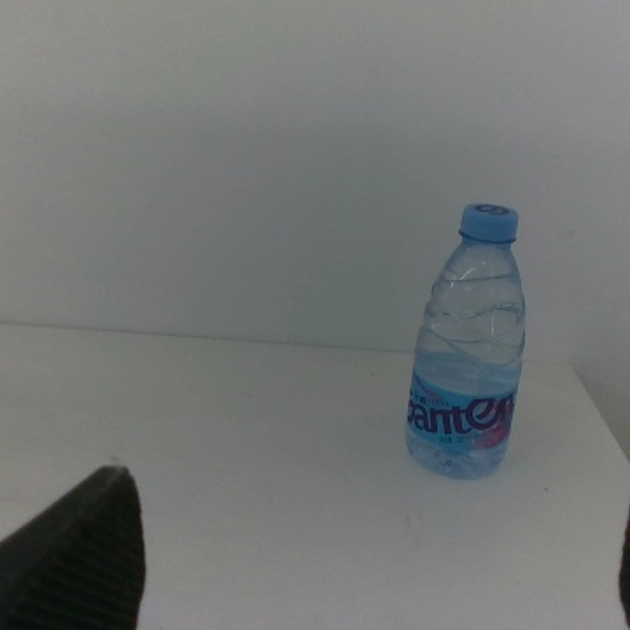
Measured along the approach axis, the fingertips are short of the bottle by 12.2 inches.
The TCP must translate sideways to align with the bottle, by 2.5 inches to the right.
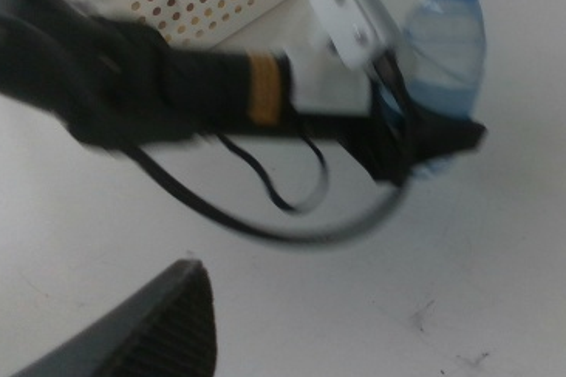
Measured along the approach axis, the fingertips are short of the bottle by 12.5 inches.
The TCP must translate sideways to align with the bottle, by 1.0 inches to the right.
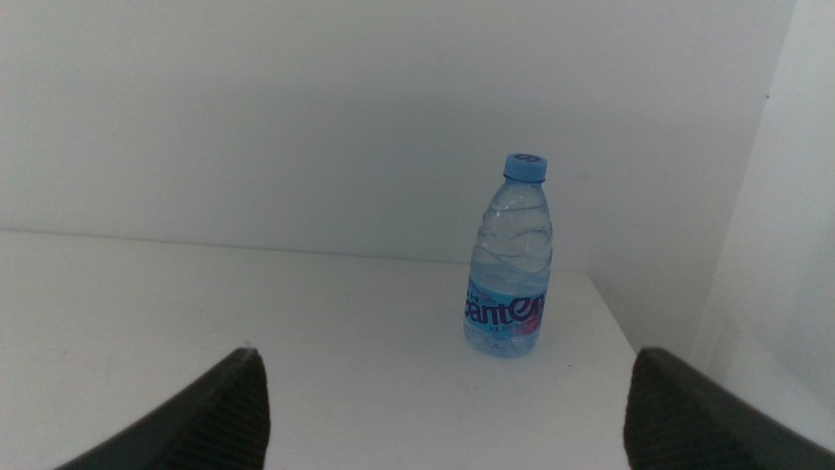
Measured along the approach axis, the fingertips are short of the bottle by 12.3 inches.
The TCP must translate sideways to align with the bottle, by 2.5 inches to the right.
